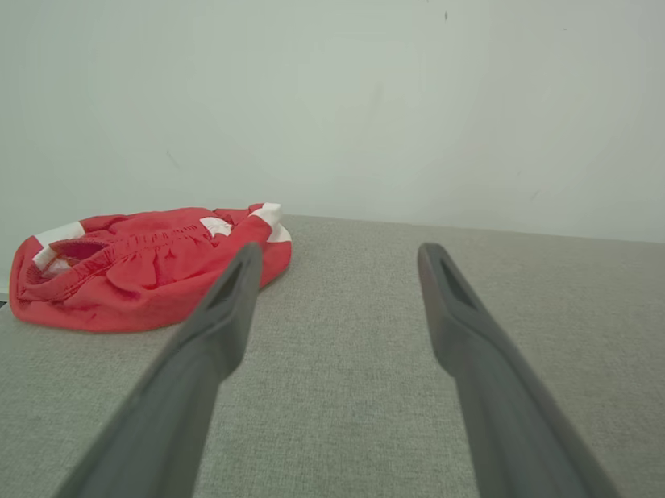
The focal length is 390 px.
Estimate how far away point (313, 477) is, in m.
0.204
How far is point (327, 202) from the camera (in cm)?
65.0
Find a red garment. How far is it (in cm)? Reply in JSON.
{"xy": [114, 274], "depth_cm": 30.2}
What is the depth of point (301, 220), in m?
0.493
